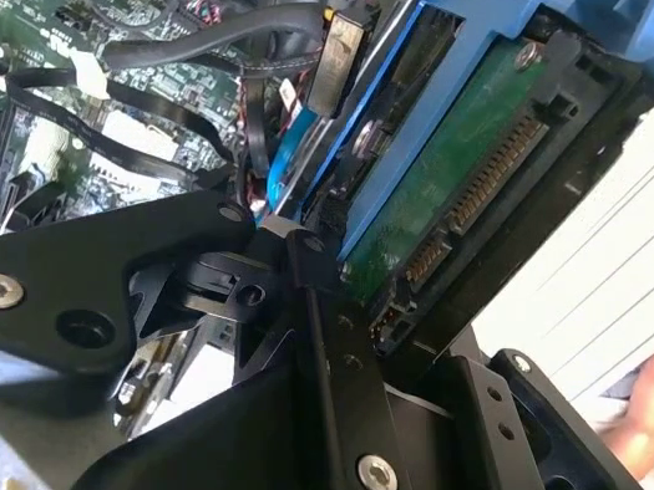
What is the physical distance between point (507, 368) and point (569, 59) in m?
0.067

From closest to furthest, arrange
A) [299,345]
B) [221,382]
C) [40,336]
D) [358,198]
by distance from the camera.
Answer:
[40,336], [299,345], [358,198], [221,382]

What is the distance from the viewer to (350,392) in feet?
0.244

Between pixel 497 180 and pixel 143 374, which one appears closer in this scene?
pixel 497 180

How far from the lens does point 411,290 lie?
0.102 meters

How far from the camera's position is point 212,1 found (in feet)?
0.906

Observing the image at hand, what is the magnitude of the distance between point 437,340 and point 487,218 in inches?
1.12

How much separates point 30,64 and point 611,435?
28.00 inches

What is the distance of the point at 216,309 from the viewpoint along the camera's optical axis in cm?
10.5

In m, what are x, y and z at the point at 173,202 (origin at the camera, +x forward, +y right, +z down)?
(0.104, -0.032, -0.009)

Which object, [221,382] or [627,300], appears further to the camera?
[627,300]

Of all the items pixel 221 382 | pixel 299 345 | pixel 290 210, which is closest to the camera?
pixel 299 345

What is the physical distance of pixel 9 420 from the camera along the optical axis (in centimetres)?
6.2

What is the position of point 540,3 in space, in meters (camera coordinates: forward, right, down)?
(0.092, 0.040, -0.046)

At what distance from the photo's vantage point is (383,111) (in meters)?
0.153

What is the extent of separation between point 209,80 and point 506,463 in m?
0.282

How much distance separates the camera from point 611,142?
79mm

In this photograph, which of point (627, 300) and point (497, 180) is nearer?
point (497, 180)

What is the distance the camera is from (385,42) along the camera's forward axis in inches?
6.43

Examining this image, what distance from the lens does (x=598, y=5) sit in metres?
0.081

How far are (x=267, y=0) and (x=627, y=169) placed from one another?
27.7 cm

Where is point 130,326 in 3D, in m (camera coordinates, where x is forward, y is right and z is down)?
(0.071, -0.028, 0.012)

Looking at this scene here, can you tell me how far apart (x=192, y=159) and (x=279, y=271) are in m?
0.239
